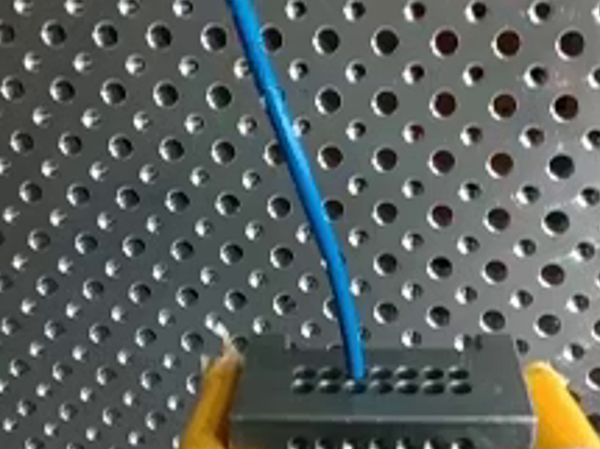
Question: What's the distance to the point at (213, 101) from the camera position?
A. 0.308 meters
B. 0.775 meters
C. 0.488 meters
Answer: A.

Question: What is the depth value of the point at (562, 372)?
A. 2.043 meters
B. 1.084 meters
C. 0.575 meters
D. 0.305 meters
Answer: D.

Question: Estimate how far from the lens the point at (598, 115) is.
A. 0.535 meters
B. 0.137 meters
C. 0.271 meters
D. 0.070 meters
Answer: C.

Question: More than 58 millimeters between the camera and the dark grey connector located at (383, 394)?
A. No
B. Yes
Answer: B.

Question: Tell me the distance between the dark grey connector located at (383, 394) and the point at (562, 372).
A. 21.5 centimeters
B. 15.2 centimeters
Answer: A.

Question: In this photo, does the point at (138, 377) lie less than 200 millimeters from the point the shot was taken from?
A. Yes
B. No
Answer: B.

